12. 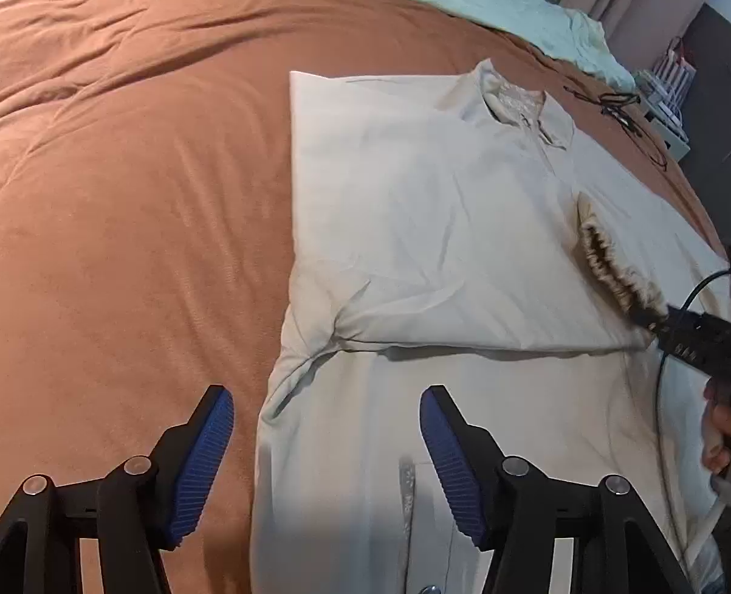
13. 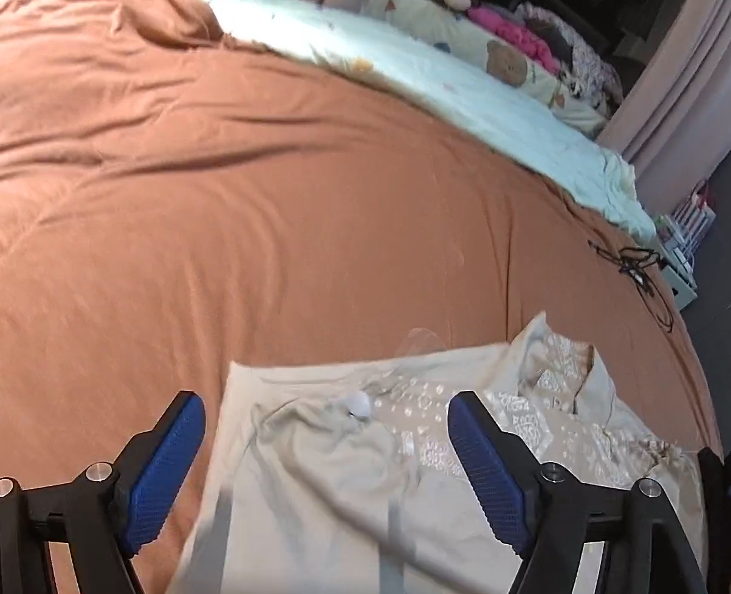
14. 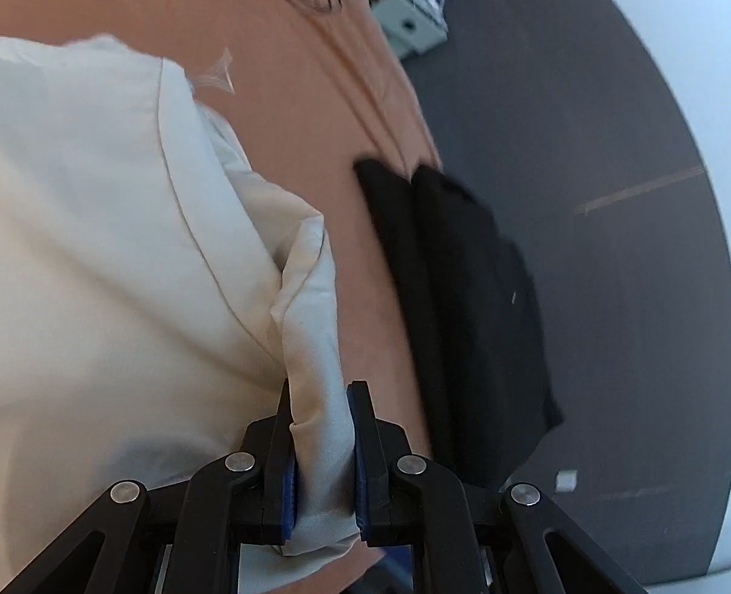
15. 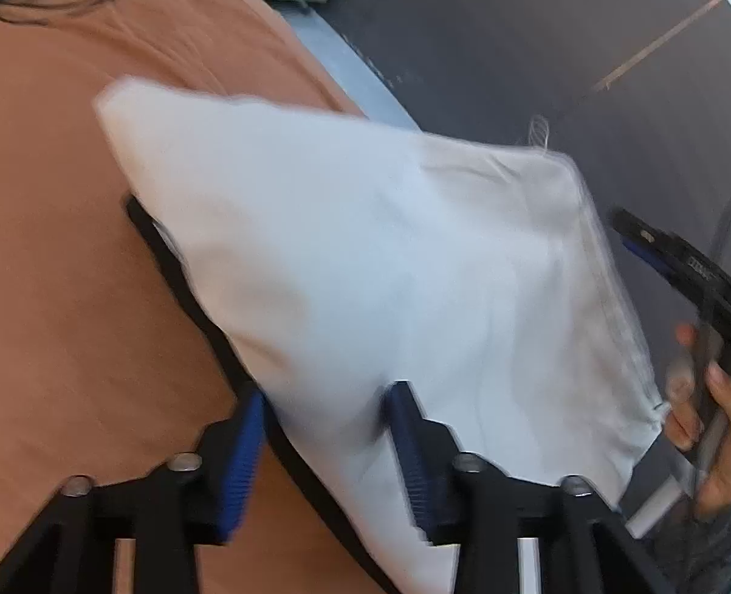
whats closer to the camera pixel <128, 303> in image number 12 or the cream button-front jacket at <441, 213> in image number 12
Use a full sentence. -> Comparing pixel <128, 303> in image number 12 with the cream button-front jacket at <441, 213> in image number 12, the nearer to the camera is pixel <128, 303> in image number 12.
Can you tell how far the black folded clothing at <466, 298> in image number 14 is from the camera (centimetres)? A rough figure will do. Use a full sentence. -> The black folded clothing at <466, 298> in image number 14 is at a depth of 34 centimetres.
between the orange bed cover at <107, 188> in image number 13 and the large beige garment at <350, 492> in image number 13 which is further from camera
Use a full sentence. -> Between the orange bed cover at <107, 188> in image number 13 and the large beige garment at <350, 492> in image number 13, the greater distance from the camera belongs to the orange bed cover.
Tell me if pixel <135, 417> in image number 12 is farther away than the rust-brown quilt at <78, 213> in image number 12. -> No
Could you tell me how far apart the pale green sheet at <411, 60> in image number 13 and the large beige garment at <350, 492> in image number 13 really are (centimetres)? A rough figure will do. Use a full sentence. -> In the real scene, the pale green sheet at <411, 60> in image number 13 and the large beige garment at <350, 492> in image number 13 are separated by 87 centimetres, point to point.
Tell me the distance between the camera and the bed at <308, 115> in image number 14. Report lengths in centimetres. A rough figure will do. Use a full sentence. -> Along the camera's viewing axis, the bed at <308, 115> in image number 14 is 34 centimetres out.
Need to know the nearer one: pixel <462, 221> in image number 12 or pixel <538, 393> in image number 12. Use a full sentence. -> Weighing pixel <462, 221> in image number 12 against pixel <538, 393> in image number 12 for camera distance, the nearer is pixel <538, 393> in image number 12.
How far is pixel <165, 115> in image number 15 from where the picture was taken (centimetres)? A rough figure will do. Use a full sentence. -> In camera coordinates, pixel <165, 115> in image number 15 has a depth of 11 centimetres.
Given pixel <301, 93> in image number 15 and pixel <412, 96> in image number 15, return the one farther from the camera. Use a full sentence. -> Of the pair pixel <301, 93> in image number 15 and pixel <412, 96> in image number 15, the one farther out is pixel <412, 96> in image number 15.
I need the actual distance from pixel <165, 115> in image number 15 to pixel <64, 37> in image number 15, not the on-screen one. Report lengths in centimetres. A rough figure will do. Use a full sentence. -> The estimated distance from pixel <64, 37> in image number 15 to pixel <165, 115> in image number 15 is 25 centimetres.
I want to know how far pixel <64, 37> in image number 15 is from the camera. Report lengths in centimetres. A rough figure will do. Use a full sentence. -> In camera coordinates, pixel <64, 37> in image number 15 has a depth of 18 centimetres.
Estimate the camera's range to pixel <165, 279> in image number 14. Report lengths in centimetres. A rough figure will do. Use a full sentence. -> Pixel <165, 279> in image number 14 appears at a camera distance of 13 centimetres.
